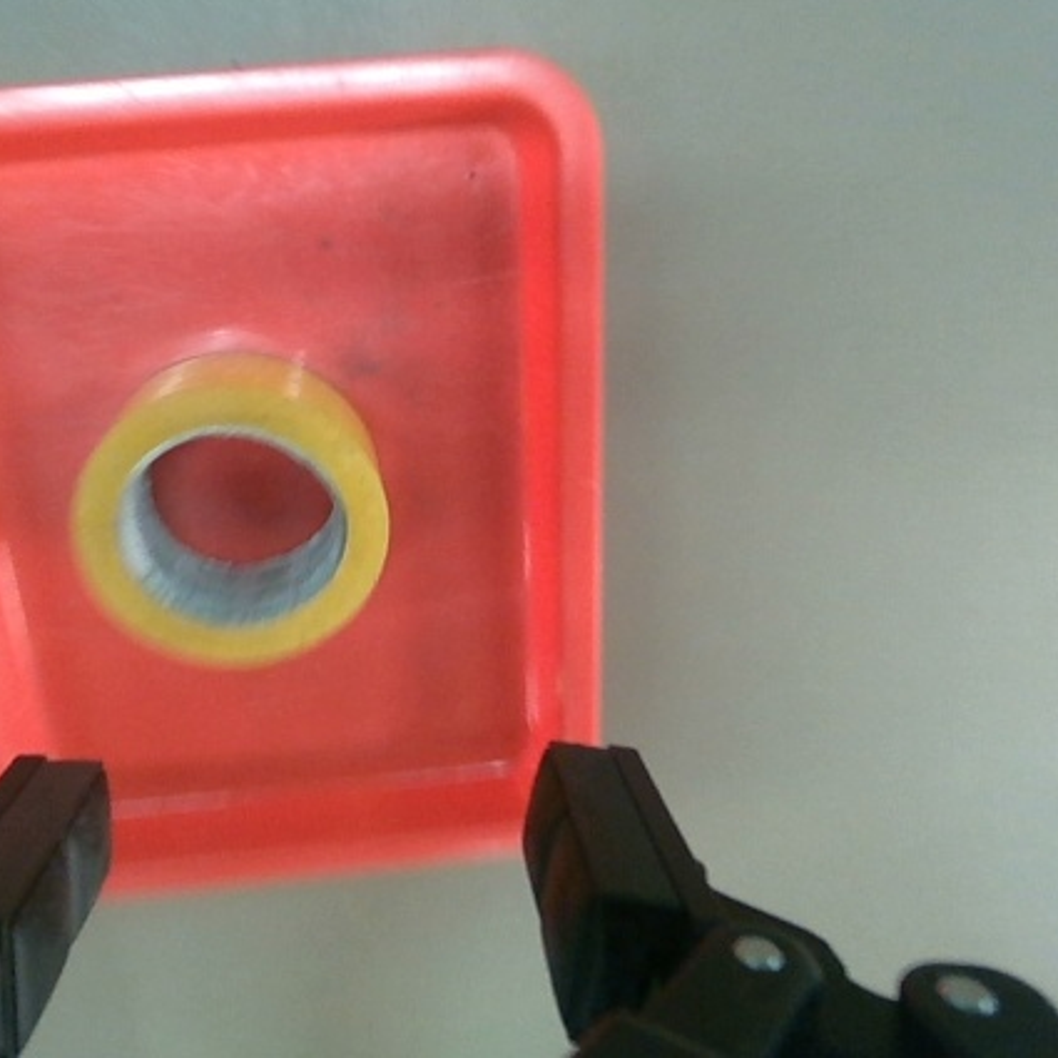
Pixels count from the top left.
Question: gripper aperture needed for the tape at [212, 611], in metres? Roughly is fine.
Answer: 0.11 metres

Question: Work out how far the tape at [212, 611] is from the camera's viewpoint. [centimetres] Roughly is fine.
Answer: 37 centimetres

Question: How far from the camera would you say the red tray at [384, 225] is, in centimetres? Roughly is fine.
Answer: 36 centimetres

